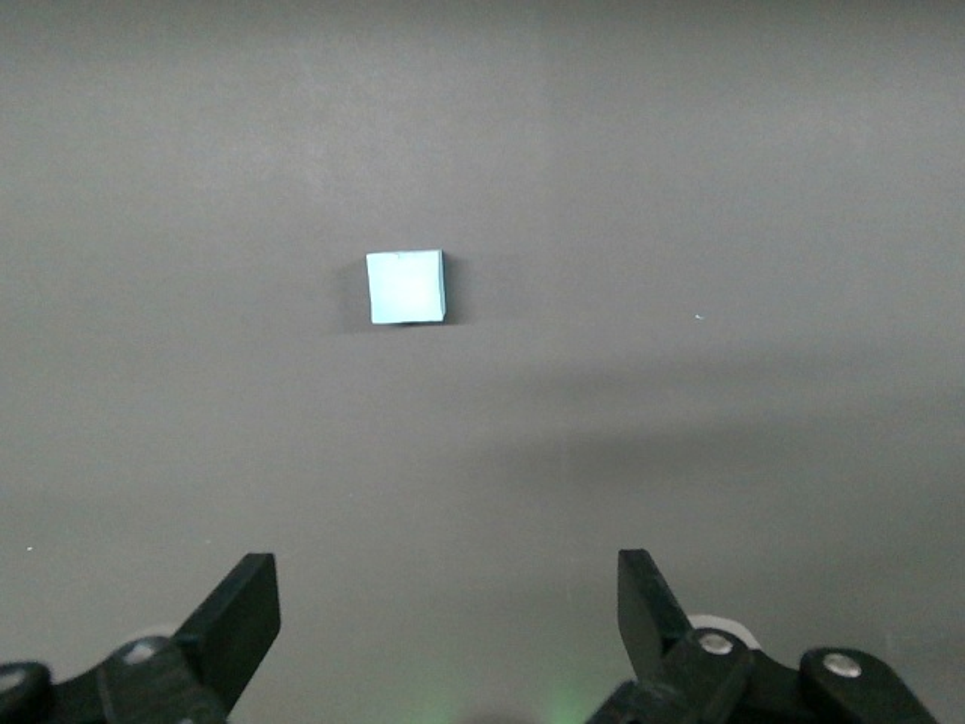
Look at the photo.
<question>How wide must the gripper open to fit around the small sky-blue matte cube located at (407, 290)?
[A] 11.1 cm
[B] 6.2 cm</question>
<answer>[B]</answer>
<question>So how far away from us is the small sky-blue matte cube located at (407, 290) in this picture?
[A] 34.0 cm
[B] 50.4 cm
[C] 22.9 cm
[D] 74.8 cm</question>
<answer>[B]</answer>
